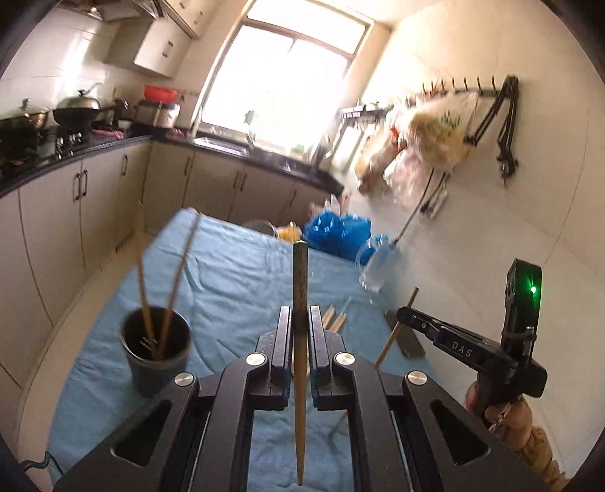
(1) Of the two, the spot at pixel (412, 241) and the spot at pixel (450, 198), which one is farther back?
Solution: Probably the spot at pixel (412, 241).
(2) Estimate how far the spot at pixel (412, 241) lies from the spot at pixel (309, 55) in the physical scene.
Solution: Estimated: 1.97 m.
(3) The spot at pixel (305, 192) — depth?
Solution: About 1.61 m from the camera.
(4) Depth ordering question: the spot at pixel (309, 55) in front of the spot at pixel (394, 72) relative to the camera? True or false?
Solution: False
(5) Give the depth of the spot at pixel (274, 178) relative to the camera.
Solution: 1.54 m.
(6) Checking: how far is the spot at pixel (110, 257) from my camera right now?
Solution: Depth: 1.17 m.
(7) I want to know how far the spot at pixel (450, 198) is from the spot at pixel (394, 72).
Solution: approx 1.26 m
